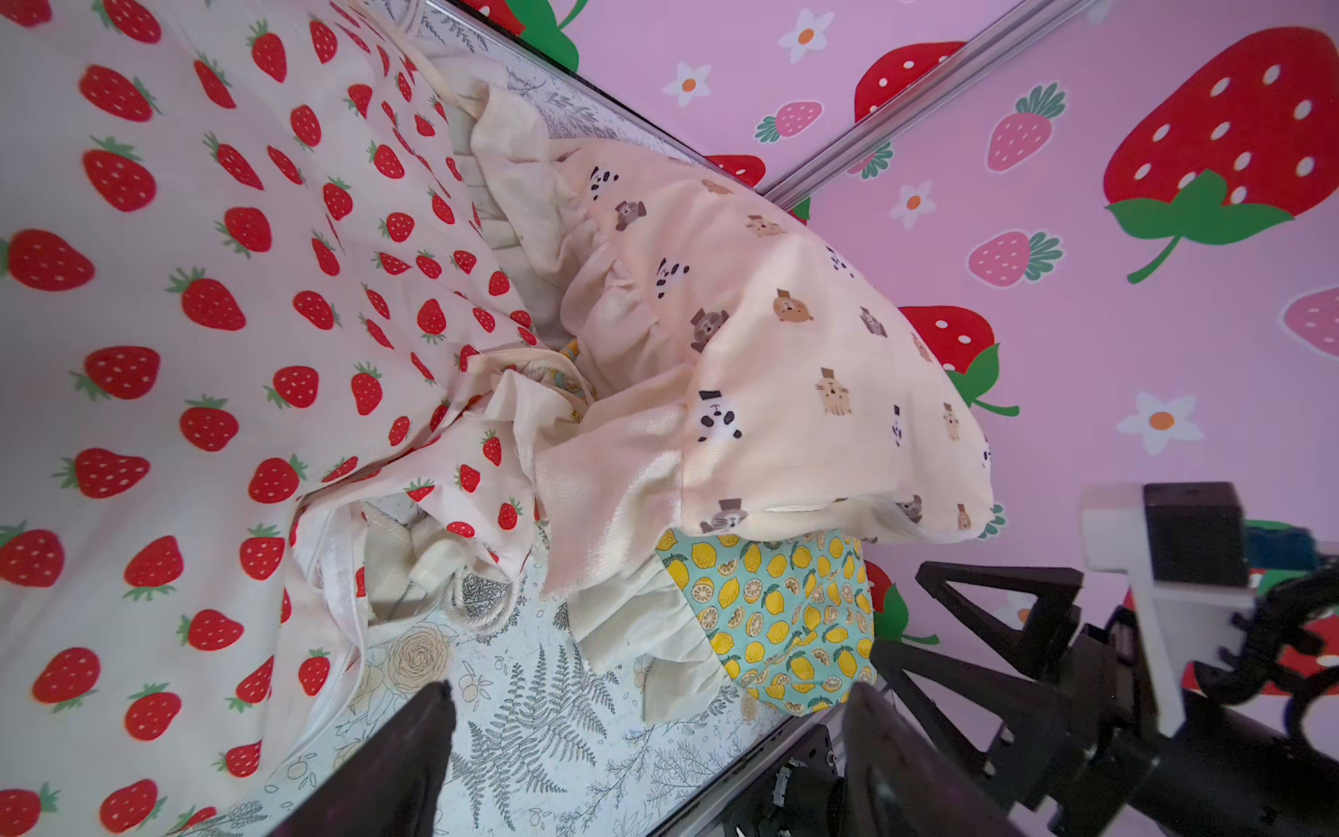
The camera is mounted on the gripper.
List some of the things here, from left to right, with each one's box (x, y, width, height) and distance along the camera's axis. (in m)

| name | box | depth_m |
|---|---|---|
| strawberry print fabric | [0, 0, 537, 834] | 0.178 |
| yellow lemon print fabric | [657, 530, 217, 185] | 0.415 |

